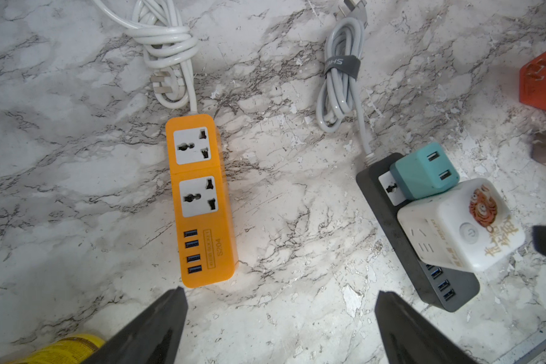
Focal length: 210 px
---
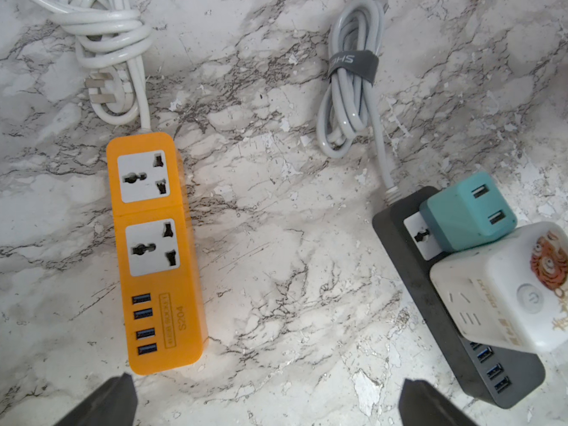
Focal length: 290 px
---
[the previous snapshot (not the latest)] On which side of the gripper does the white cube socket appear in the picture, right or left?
Right
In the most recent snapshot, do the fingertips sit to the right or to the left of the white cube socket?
Left
